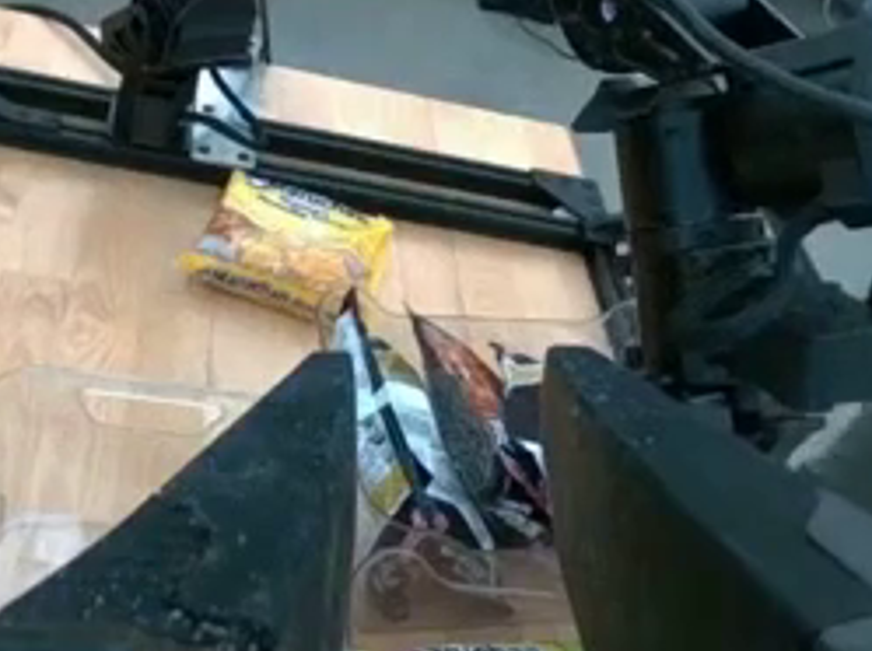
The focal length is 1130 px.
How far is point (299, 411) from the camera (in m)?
0.088
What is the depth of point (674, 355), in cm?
46.3
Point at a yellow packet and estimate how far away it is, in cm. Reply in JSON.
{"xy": [285, 250], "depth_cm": 78.1}
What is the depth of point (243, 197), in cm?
81.1
